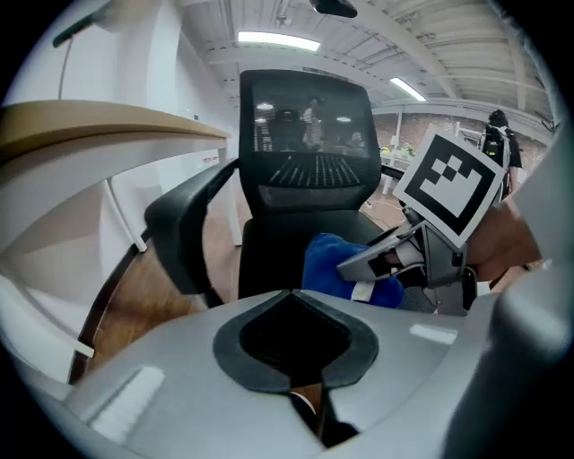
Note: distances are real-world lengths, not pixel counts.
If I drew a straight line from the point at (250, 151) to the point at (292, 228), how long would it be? around 26.3 cm
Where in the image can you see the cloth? (327, 264)
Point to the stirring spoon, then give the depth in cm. I don't see the stirring spoon anywhere in the frame.
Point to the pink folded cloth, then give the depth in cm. I can't see the pink folded cloth here.
